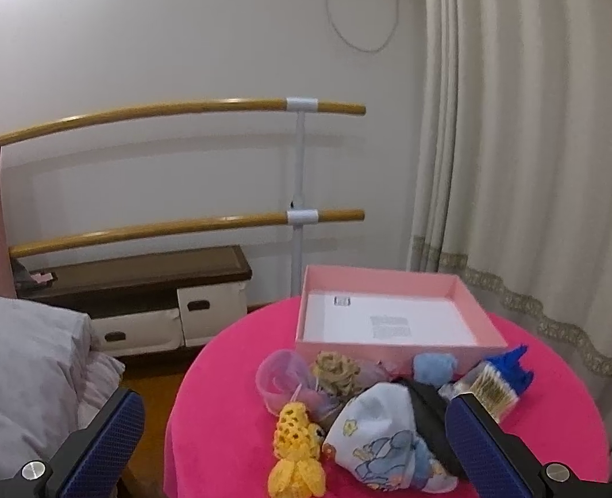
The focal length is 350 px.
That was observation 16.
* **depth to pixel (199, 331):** 170 cm.
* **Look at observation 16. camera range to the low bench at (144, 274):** 150 cm.
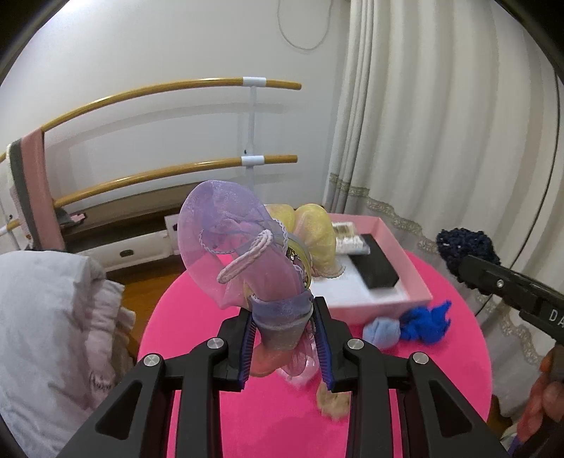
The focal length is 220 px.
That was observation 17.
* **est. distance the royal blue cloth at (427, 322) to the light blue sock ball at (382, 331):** 7 cm.
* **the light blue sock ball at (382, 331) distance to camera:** 27 cm.
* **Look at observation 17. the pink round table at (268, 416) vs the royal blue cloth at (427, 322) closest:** The pink round table.
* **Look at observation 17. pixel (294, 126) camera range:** 148 cm.
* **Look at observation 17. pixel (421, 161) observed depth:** 97 cm.
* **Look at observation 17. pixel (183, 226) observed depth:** 9 cm.
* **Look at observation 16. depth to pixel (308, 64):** 166 cm.
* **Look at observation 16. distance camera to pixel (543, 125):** 105 cm.
